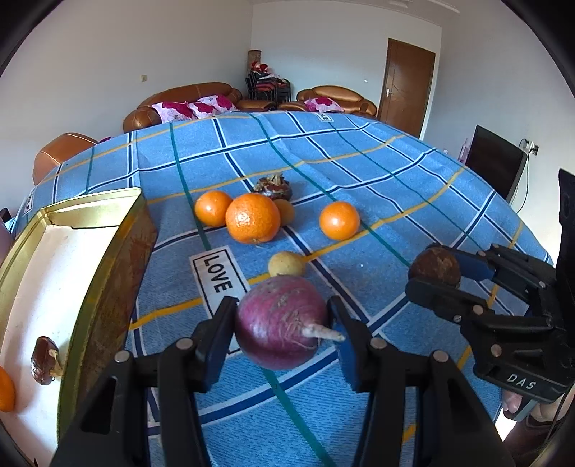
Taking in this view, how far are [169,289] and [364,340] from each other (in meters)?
0.144

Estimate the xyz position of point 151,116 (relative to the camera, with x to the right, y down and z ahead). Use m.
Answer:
(-1.366, -1.362, 1.732)

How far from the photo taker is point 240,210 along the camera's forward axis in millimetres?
171

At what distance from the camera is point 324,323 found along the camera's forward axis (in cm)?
9.9

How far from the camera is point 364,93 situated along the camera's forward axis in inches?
119.85

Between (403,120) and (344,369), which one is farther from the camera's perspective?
(403,120)

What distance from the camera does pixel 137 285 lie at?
0.497ft

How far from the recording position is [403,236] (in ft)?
0.705

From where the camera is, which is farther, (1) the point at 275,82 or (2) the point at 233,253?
(1) the point at 275,82

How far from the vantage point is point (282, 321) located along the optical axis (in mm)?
91

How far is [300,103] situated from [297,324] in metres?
3.566

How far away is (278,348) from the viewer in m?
0.088

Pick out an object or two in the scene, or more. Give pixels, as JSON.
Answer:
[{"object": "date", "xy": [43, 359]}, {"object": "small orange", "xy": [5, 393]}]

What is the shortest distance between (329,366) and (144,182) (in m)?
0.299

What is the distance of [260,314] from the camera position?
0.307ft

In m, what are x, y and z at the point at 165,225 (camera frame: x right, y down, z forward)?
(-0.123, -0.022, 0.211)

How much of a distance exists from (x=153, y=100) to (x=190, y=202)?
104.74 inches

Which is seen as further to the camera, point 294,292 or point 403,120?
point 403,120
